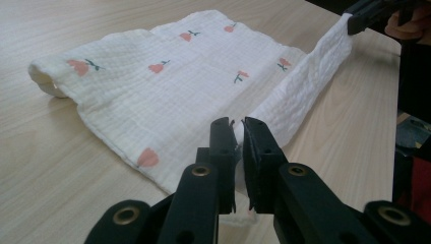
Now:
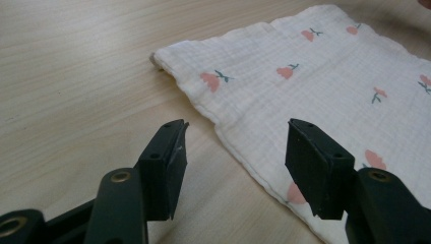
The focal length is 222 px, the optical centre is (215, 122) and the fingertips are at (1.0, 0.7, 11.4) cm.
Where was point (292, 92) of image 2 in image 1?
[161, 83]
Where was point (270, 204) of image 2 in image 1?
[126, 172]
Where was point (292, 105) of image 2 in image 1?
[159, 93]
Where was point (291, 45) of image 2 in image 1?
[167, 46]
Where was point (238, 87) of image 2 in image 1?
[108, 78]
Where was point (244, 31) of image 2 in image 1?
[122, 34]
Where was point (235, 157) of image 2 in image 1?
[96, 135]
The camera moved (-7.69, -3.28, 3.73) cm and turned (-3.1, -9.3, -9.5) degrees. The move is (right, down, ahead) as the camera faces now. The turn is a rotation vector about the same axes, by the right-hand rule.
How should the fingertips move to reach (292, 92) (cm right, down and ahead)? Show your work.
Match in image 1: (161, 83)
Lens distortion: small
With the camera's turn undone = (161, 83) rotated by (3.1, 9.3, 9.5) degrees = (205, 66)
Shift in x = 205 - 292 = -87 px
Pixels from centre = 205 - 215 = -10 px
Depth = (focal length × move right - pixels from centre × move ahead) / shift = (222 × (-7.69) - (-10) × 3.73) / (-87) = (-1707.18 - (-37.3)) / (-87) = -1669.88 / (-87) = 19.2 cm
Right of the camera = (x - centre x) × depth / focal length = (292 - 215) × 19.2 / 222 = 6.7 cm
Down from the camera = (y - centre y) × depth / focal length = (92 - 122) × 19.2 / 222 = -2.6 cm
From the fingertips = (right, down, depth) - fingertips = (6.7, -2.6, 19.2) - (1.0, 0.7, 11.4) = (5.7, -3.3, 7.8) cm
Between the fingers? no
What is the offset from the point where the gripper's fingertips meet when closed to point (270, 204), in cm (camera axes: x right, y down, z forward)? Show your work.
Match in image 1: (126, 172)
Lens distortion: small
With the camera's turn undone = (126, 172) rotated by (3.1, 9.3, 9.5) degrees = (161, 146)
Shift in x = 161 - 270 = -109 px
Pixels from centre = 161 - 215 = -54 px
Depth = (focal length × move right - pixels from centre × move ahead) / shift = (222 × (-7.69) - (-54) × 3.73) / (-109) = (-1707.18 - (-201.42)) / (-109) = -1505.76 / (-109) = 13.8 cm
Right of the camera = (x - centre x) × depth / focal length = (270 - 215) × 13.8 / 222 = 3.4 cm
Down from the camera = (y - centre y) × depth / focal length = (204 - 122) × 13.8 / 222 = 5.1 cm
From the fingertips = (right, down, depth) - fingertips = (3.4, 5.1, 13.8) - (1.0, 0.7, 11.4) = (2.4, 4.4, 2.4) cm
Between the fingers? no
